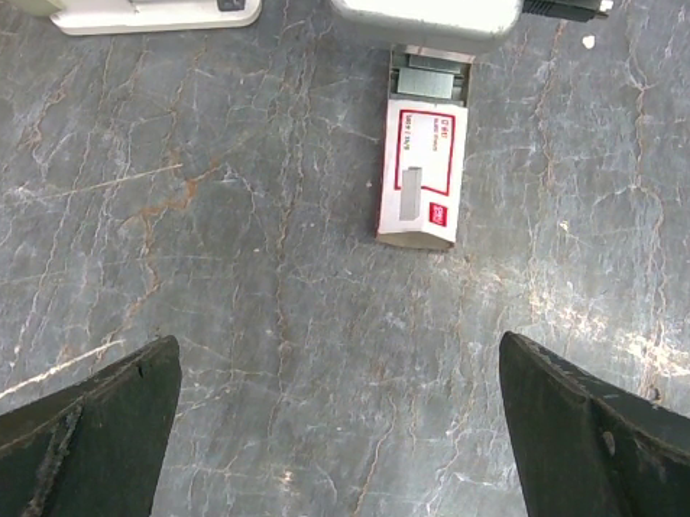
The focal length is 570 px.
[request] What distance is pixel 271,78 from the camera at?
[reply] Roughly 289 mm.
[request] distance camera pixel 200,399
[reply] Roughly 261 mm.
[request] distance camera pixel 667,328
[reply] Roughly 267 mm.
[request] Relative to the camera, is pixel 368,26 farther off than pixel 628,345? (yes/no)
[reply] No.
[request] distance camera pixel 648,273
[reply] Roughly 271 mm.
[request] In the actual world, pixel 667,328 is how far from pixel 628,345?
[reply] Roughly 21 mm.
